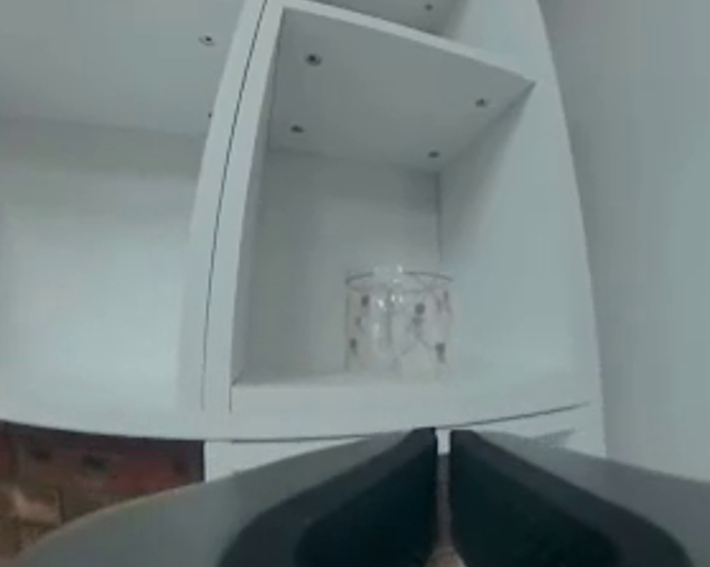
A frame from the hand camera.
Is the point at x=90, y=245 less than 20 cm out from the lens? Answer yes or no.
No
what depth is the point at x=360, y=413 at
Around 23.8 cm
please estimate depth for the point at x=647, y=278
Around 53.5 cm
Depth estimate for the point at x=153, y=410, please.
Around 21.4 cm
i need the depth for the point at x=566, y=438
Around 28.3 cm
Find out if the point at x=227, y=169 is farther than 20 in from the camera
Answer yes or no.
No
